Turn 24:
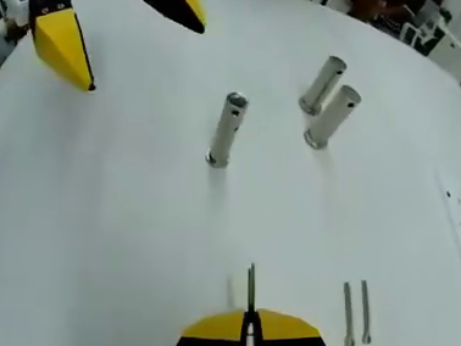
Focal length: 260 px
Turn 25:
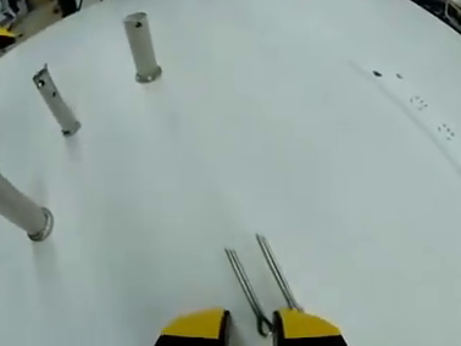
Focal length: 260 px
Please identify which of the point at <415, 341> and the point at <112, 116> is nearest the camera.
point at <415, 341>
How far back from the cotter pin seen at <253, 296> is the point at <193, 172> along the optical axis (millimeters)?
42
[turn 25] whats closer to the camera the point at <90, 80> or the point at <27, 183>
point at <27, 183>
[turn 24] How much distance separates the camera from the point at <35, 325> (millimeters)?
109
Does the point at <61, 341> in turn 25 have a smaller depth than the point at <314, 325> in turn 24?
yes
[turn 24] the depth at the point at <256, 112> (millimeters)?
240
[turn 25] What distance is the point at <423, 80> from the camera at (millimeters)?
244
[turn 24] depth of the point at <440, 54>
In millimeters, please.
2202
